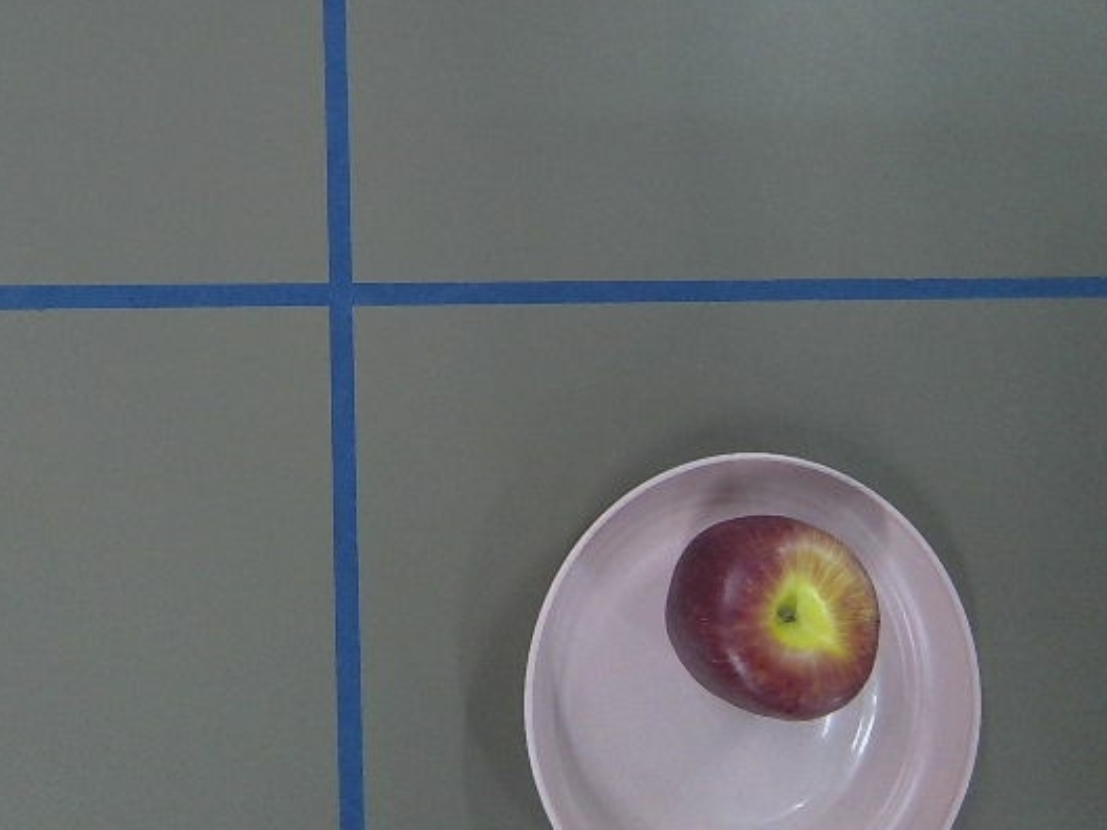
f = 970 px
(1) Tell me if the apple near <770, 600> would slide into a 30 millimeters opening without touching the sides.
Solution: Nope.
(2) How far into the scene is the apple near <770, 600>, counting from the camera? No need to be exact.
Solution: It's about 37 centimeters away.
